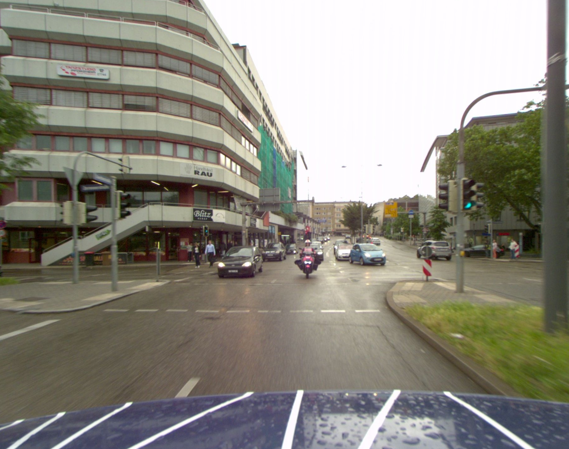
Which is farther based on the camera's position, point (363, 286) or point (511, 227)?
point (511, 227)

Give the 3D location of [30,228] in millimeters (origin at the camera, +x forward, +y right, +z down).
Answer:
(25357, -21203, 450)

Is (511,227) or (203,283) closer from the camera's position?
(203,283)

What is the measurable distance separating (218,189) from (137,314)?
69.6 ft

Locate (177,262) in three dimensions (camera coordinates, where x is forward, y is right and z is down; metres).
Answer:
(25.24, -9.26, 3.36)

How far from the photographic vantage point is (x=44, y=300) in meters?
8.78

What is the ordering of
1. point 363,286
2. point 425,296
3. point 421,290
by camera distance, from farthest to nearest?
point 363,286, point 421,290, point 425,296

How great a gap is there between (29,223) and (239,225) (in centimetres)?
1590

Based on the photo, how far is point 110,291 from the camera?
350 inches

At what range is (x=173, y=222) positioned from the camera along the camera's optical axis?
23.8 metres

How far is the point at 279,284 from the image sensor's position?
11075 millimetres

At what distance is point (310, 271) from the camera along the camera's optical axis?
13057 mm

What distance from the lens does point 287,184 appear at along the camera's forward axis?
66.1 metres

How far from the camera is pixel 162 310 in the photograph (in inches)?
286

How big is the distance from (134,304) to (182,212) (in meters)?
17.0

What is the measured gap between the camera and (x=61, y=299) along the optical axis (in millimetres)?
8771

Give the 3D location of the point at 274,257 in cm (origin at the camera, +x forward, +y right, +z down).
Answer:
(2481, -81, 293)

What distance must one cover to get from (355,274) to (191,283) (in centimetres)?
784

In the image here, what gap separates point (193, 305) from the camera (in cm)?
763

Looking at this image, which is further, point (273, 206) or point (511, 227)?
point (511, 227)

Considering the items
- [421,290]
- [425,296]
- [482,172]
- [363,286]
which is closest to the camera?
[425,296]

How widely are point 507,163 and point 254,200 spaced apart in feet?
85.0

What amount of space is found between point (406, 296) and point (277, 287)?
4.60 metres
